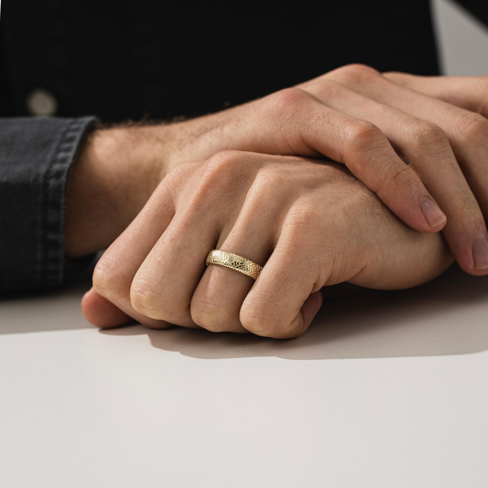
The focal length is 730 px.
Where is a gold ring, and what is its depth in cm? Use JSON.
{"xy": [234, 262], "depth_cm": 27.8}
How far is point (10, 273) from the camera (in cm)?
36.4
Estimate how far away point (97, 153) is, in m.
0.384
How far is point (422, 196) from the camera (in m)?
0.300
